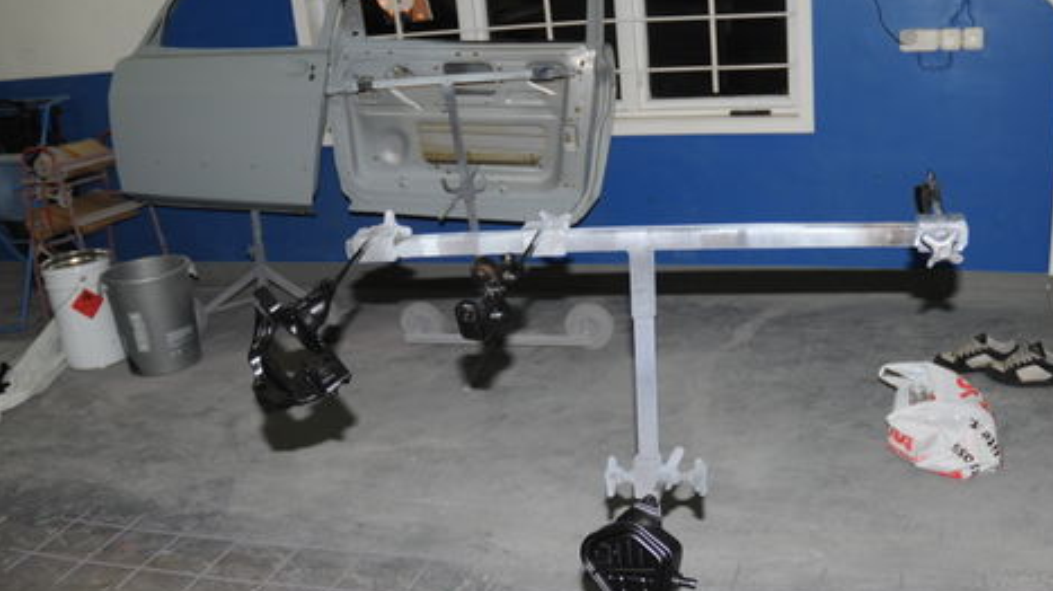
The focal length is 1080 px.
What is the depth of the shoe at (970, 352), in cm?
380.6
